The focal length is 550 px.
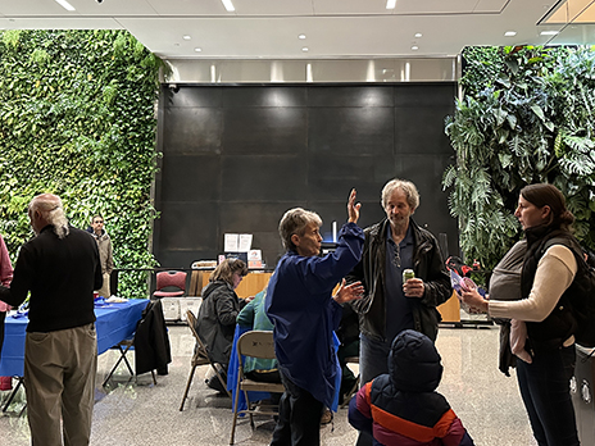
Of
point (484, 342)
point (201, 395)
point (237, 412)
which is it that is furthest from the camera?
point (484, 342)

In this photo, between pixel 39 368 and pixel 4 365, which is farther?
pixel 4 365

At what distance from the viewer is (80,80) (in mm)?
11037

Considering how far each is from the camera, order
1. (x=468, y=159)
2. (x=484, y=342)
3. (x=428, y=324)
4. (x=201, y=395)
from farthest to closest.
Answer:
(x=468, y=159) → (x=484, y=342) → (x=201, y=395) → (x=428, y=324)

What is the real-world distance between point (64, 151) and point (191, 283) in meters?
4.19

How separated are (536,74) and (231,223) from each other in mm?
6662

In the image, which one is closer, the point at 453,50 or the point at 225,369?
the point at 225,369

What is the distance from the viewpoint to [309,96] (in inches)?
447

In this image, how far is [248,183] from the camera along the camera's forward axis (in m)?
11.3

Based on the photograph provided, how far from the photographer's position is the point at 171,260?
11231mm

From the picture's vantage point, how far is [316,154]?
37.0 ft

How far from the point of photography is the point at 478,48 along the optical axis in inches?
436

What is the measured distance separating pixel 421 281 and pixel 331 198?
848 centimetres

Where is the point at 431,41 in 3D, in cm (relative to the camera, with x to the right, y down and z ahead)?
(245, -332, 1006)

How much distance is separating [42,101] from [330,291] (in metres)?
10.4

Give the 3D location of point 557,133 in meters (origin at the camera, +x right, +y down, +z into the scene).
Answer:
(4.82, -1.66, 10.35)

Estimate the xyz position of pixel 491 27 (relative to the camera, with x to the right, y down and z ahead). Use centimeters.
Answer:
(324, -327, 923)

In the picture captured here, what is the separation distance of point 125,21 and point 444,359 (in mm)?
7118

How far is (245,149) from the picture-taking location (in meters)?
11.3

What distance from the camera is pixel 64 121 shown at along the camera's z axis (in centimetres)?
1103

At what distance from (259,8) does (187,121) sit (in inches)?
146

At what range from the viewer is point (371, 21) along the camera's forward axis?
8886 mm

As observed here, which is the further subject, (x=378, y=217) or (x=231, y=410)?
(x=378, y=217)
